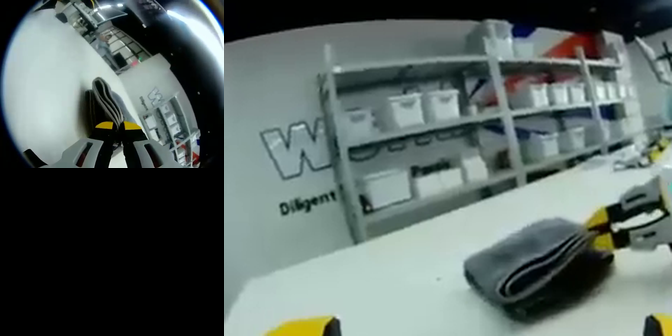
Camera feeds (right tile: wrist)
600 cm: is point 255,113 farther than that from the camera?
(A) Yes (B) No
B
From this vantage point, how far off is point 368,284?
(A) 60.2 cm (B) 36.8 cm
A
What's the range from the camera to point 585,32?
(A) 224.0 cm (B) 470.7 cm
B
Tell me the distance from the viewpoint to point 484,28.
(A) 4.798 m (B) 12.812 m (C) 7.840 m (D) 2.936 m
D
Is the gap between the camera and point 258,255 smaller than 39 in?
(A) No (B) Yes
A
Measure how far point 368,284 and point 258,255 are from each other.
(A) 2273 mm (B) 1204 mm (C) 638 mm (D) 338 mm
A
